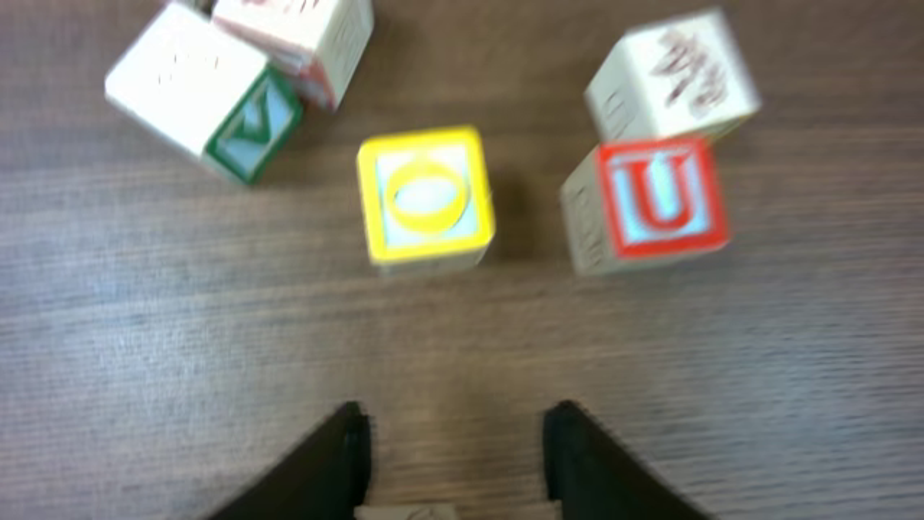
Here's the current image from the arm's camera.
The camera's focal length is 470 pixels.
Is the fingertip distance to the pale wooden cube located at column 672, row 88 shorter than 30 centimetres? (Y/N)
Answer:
Y
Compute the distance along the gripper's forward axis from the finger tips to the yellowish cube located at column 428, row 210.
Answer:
3.5 centimetres
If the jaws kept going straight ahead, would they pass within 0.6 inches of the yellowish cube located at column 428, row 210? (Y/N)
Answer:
N
